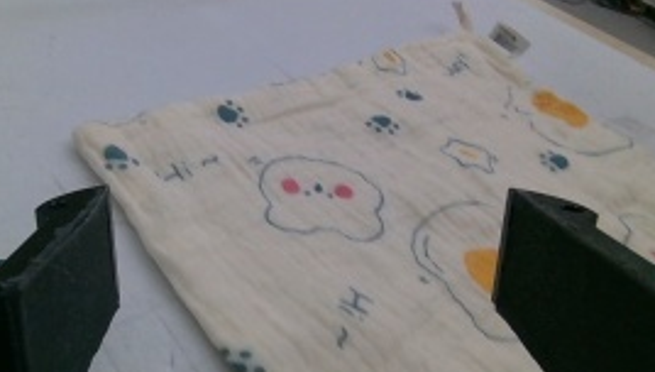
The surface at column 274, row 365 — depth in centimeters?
16.5

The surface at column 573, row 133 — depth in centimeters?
35.8

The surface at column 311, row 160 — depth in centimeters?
25.0

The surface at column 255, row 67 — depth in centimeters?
30.1

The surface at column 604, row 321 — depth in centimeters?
7.8

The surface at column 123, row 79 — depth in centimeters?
25.3

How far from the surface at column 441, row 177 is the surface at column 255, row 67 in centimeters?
11.9

